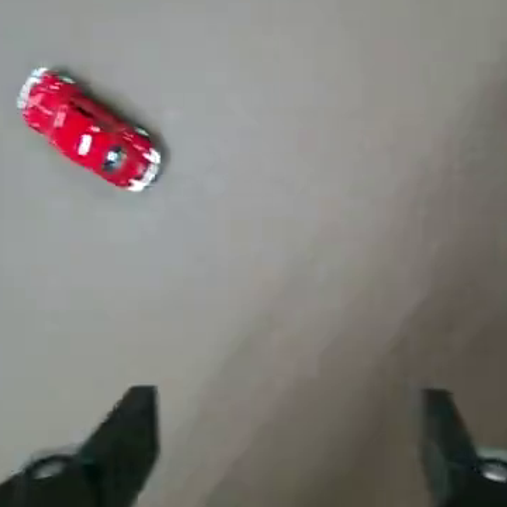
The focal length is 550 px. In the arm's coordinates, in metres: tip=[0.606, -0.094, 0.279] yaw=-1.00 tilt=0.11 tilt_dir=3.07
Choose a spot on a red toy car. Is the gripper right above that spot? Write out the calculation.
Red toy car: at (113, 148)
Spot straight below the gripper: (339, 216)
Error right in the image ≈ -0.165 m
Error up in the image ≈ 0.055 m
Image right, in the arm's axes = (cos(yaw), sin(yaw)) = (cos(-1.00), sin(-1.00)) = (0.540, -0.841)
Image up, in the arm's axes = (-sin(yaw), cos(yaw)) = (0.841, 0.540)
Move = error right × image right + error up × image up = -0.165 × (0.540, -0.841) + 0.055 × (0.841, 0.540) = (-0.043, 0.168) m
Goal = tip + move = (0.606, -0.094) + (-0.043, 0.168) = (0.563, 0.074) m
Distance to move = √((-0.043)² + 0.168²) = 0.173 m
Lined up (within 0.02 m)? 0.173 ≥ 0.02, so no
